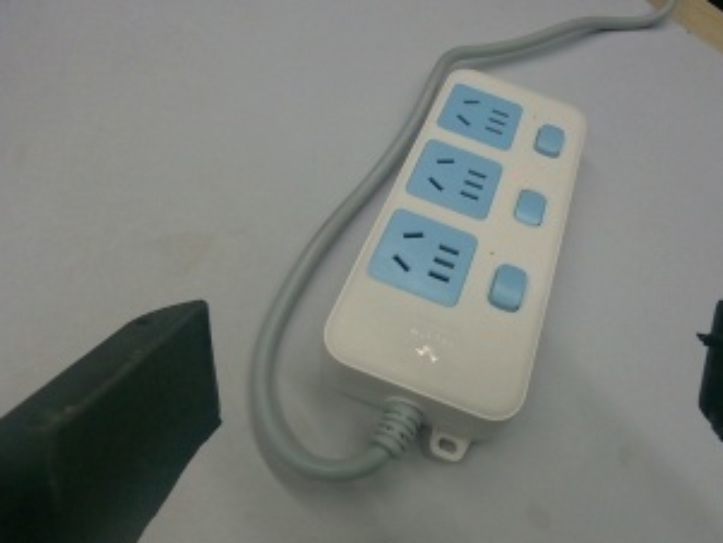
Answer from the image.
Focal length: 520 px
How broad is the power strip in cm? Digits only.
6.9

What depth does the camera see the power strip at in cm? Digits only.
19.8

